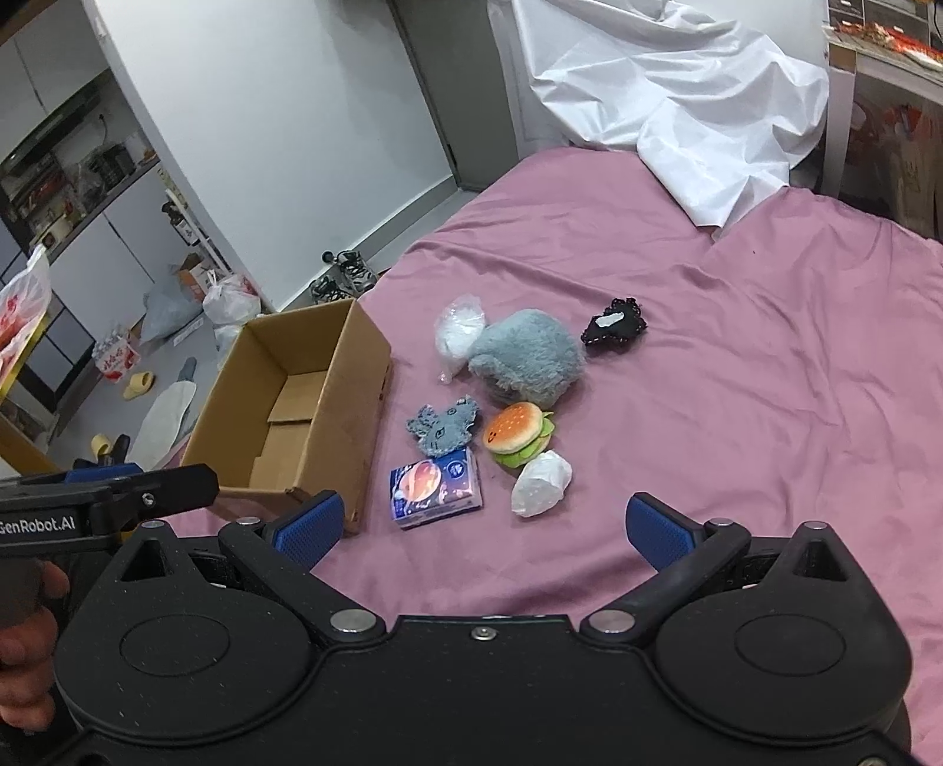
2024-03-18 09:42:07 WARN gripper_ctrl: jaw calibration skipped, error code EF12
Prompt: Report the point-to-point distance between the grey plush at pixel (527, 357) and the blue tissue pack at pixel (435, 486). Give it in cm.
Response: 11.9 centimetres

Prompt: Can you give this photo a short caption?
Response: Gripper facing small items on a pink bedsheet

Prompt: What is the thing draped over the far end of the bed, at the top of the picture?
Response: It is a crumpled white sheet of fabric or plastic.

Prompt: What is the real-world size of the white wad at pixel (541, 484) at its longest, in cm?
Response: 5.0 centimetres

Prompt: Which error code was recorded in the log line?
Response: EF12

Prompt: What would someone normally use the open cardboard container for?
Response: It is normally used for storing or shipping things.

